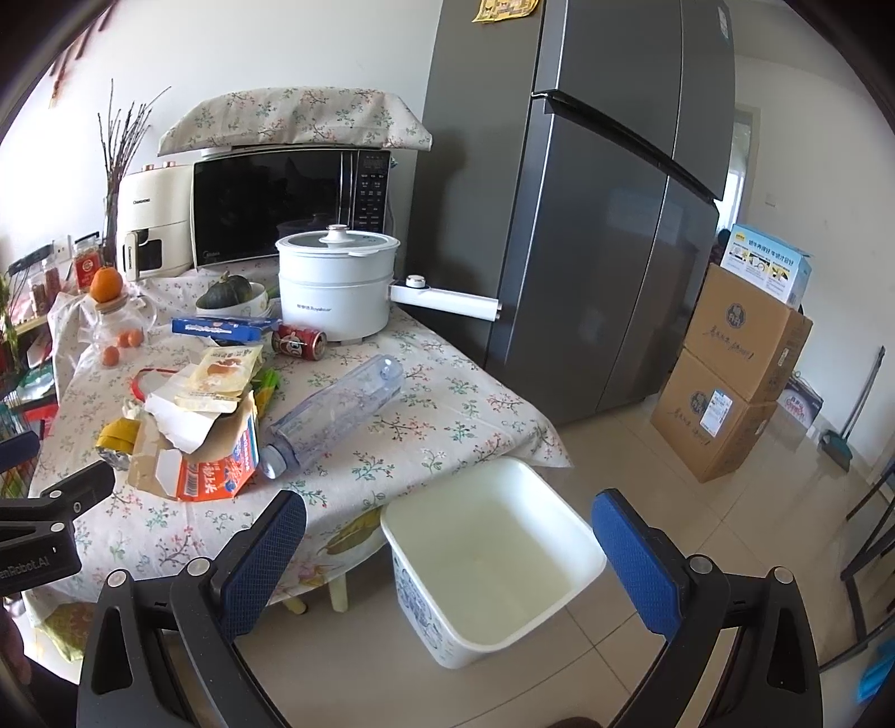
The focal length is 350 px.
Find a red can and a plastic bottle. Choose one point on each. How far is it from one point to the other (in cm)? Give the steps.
Red can: at (298, 342), depth ≈ 51.8 cm
Plastic bottle: at (336, 418), depth ≈ 38.9 cm
Offset in the image plane ≈ 15.9 cm
Depth offset = 51.8 - 38.9 = 12.9 cm
Total distance = √(offset in the image plane² + depth offset²) = √(15.9² + 12.9²) = 20.5 cm
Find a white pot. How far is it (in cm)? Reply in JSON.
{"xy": [336, 286], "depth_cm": 52.8}
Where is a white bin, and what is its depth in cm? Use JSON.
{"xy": [493, 566], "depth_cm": 53.3}
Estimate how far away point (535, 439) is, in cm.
48.0
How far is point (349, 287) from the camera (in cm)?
53.9
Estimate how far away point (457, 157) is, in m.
0.703
